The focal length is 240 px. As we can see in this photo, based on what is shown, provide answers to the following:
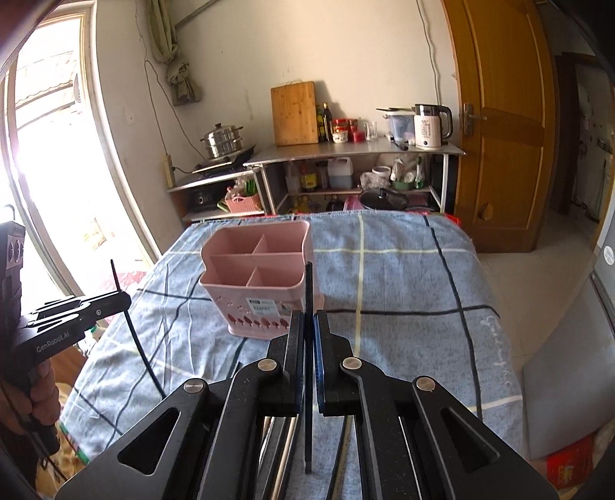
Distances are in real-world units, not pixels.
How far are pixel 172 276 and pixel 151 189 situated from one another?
1.156 meters

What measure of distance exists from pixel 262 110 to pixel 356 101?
26.05 inches

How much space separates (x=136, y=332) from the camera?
37.5 centimetres

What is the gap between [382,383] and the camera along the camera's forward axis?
0.217 ft

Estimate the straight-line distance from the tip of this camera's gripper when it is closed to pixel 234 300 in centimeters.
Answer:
19.4

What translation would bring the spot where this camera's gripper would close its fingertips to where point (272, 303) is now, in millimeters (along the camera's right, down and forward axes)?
(-42, 19, 155)

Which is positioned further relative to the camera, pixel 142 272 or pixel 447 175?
pixel 142 272

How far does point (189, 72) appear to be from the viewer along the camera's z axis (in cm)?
125.6

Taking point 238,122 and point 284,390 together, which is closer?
point 284,390

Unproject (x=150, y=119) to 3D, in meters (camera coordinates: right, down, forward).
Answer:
(-1.042, -0.933, 1.130)

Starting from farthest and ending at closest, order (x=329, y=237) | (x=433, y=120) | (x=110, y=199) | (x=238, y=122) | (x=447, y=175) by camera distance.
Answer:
(x=238, y=122) > (x=110, y=199) > (x=447, y=175) > (x=433, y=120) > (x=329, y=237)

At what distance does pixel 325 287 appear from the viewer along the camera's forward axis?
0.398 m

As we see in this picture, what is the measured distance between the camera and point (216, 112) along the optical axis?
1471mm

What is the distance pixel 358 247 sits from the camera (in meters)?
0.475

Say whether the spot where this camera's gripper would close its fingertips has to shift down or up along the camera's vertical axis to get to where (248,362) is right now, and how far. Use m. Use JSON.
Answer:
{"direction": "down", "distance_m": 0.111}

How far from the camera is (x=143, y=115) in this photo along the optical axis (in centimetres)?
106.4

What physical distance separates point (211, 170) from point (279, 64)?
0.876 meters

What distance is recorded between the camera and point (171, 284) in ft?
1.585

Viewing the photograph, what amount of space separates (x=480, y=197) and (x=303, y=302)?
1424 mm

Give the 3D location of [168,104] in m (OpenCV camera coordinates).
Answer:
(-0.995, -1.114, 1.228)

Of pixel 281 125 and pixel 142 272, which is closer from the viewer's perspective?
pixel 281 125

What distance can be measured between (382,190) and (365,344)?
1165 millimetres

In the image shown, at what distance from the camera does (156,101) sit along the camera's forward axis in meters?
1.119

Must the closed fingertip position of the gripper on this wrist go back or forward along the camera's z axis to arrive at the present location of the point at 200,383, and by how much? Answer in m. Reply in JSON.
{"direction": "back", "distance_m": 0.064}

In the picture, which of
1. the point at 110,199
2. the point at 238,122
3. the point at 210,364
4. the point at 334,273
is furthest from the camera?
the point at 238,122

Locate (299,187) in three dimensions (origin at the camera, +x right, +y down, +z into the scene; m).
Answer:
(-0.046, -0.488, 1.596)

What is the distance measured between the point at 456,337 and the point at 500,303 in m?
1.163
